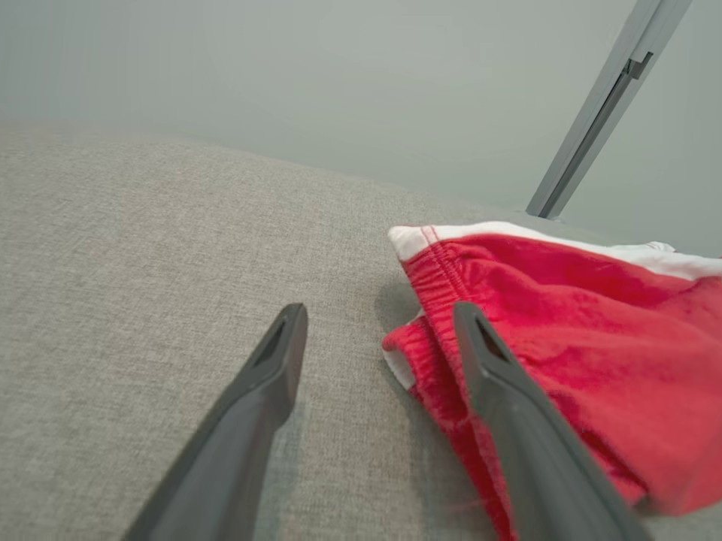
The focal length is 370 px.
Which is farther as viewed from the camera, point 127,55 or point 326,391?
point 127,55

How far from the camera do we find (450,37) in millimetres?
475

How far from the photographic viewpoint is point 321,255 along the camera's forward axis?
0.214 m

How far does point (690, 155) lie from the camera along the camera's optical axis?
53.8 cm

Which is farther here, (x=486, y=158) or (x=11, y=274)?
(x=486, y=158)

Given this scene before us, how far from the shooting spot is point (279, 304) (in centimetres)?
17.7

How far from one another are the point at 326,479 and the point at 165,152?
0.266 metres

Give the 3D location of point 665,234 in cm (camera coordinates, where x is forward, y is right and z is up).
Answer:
(61.5, 54.6, 6.7)

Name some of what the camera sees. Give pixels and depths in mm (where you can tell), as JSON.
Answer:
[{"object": "garment", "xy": [623, 353]}, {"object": "slanted grey bar", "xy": [600, 113], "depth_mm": 527}]

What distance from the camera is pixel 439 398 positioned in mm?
135

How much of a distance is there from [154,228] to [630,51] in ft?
2.001

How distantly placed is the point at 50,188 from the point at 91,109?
16.99 inches

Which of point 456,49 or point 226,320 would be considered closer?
point 226,320

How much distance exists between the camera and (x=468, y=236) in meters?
0.160

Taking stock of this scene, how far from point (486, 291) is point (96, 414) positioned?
5.92 inches

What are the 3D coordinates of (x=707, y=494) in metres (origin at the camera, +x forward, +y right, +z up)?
(0.127, 0.137, -0.089)

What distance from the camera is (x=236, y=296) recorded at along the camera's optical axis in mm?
177

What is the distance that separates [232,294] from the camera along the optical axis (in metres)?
0.177
